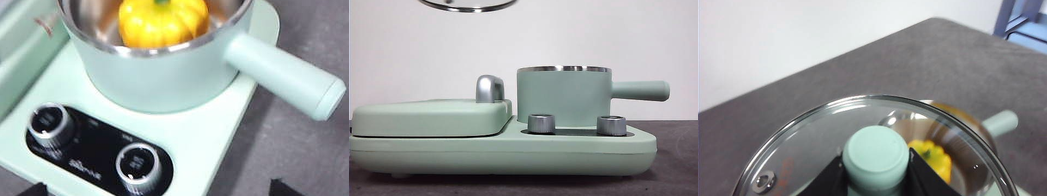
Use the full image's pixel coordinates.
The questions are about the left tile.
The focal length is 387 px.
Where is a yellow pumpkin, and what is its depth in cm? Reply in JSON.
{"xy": [163, 10], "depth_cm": 32.6}
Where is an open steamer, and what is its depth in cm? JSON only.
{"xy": [155, 60], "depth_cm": 26.8}
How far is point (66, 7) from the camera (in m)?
0.306
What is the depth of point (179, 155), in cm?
31.0
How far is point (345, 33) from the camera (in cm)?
42.7
